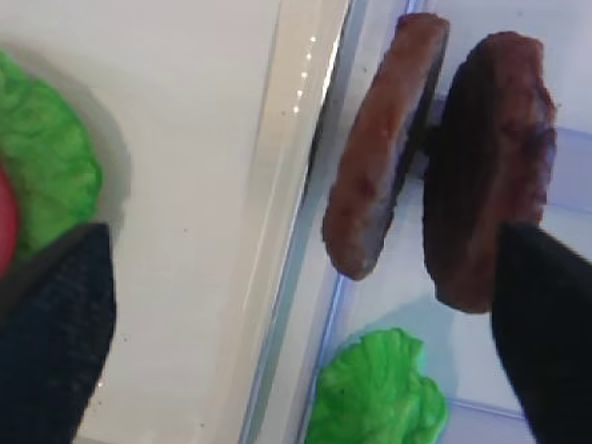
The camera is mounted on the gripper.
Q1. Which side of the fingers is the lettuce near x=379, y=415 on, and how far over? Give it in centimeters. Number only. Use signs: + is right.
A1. 3.0

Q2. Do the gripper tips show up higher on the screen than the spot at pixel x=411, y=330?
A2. yes

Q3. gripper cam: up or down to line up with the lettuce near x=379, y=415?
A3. down

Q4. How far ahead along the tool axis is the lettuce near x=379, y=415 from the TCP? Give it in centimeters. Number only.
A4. 9.1

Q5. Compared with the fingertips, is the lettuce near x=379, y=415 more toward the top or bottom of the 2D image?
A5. bottom

